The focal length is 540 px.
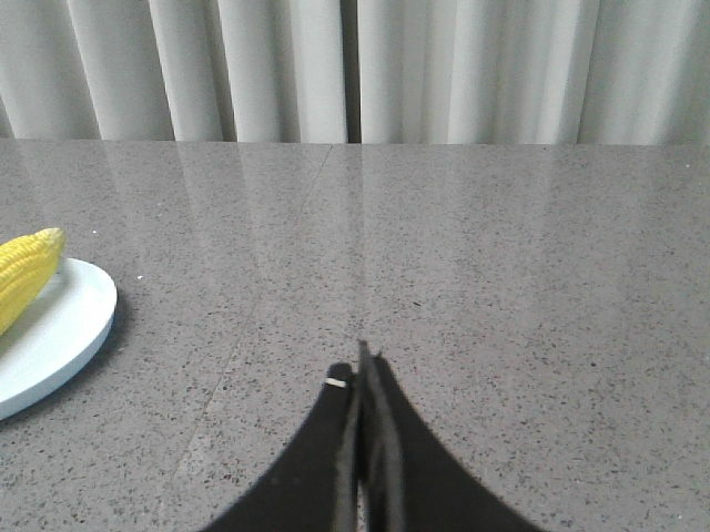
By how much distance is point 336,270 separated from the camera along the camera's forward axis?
1.488 ft

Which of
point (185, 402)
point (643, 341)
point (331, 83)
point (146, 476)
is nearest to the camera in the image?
point (146, 476)

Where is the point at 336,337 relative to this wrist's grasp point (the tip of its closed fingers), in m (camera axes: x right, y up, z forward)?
(-0.013, -0.027, 0.263)

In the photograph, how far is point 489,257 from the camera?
18.26 inches

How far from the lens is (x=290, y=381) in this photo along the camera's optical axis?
0.343 meters

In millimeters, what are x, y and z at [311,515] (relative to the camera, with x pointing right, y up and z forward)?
(-5, -30, 64)

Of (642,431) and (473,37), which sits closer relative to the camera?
(642,431)

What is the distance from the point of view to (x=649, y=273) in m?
0.435

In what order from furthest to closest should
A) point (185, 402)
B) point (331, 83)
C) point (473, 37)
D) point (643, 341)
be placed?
1. point (331, 83)
2. point (473, 37)
3. point (643, 341)
4. point (185, 402)

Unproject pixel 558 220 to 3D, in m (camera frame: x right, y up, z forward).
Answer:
(0.196, 0.031, 0.519)

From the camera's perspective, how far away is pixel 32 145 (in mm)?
759

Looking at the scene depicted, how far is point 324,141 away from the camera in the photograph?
0.743m

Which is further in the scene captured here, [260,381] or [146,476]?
[260,381]

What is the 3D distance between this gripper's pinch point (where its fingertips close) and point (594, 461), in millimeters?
223

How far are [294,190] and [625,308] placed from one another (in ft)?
1.140

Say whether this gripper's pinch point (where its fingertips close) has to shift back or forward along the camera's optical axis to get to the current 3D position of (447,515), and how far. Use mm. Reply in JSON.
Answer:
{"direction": "back", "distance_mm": 54}

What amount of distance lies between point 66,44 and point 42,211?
11.59 inches

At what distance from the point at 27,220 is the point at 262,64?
1.102ft

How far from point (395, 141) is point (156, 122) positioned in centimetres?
33.8

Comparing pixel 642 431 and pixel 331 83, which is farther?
pixel 331 83

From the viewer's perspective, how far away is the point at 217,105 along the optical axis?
2.495ft

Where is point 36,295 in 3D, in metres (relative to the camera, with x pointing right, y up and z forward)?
(-0.234, -0.031, 0.410)

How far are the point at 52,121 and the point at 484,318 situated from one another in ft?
2.279

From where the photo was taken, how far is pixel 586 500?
26.7 centimetres

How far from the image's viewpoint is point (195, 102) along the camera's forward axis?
0.740 metres

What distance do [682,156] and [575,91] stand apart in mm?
144

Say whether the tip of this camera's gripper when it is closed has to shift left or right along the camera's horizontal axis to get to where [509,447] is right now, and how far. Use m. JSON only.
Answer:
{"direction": "right", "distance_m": 0.082}
